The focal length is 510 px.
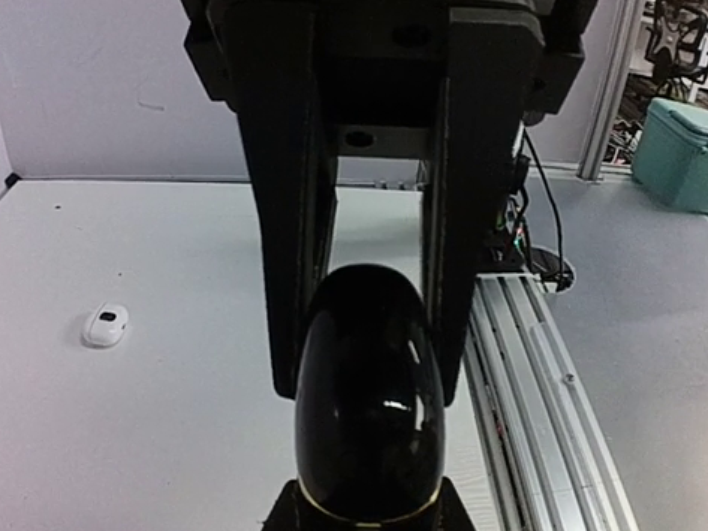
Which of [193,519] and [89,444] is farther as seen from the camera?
[89,444]

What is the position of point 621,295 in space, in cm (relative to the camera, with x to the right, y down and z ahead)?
(34.7, 4.2, 59.8)

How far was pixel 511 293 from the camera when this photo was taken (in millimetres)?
588

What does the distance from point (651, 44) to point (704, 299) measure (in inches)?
162.13

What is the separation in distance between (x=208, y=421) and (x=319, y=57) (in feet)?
1.32

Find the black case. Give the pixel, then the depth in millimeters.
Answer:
(367, 397), 76 millimeters

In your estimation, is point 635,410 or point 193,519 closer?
point 193,519

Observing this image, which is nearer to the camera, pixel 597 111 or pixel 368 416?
pixel 368 416

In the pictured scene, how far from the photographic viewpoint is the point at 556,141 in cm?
82.6

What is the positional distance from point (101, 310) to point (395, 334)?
0.51 metres

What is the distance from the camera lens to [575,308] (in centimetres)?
57.7

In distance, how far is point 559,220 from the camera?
702 millimetres

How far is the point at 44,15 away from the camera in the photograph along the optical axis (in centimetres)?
62.7

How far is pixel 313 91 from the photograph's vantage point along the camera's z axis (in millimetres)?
108

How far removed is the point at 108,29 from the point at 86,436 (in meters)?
0.58

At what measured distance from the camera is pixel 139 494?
0.37 m

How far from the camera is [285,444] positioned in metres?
0.43

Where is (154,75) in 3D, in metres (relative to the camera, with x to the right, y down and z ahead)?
(-0.311, -0.291, 0.711)
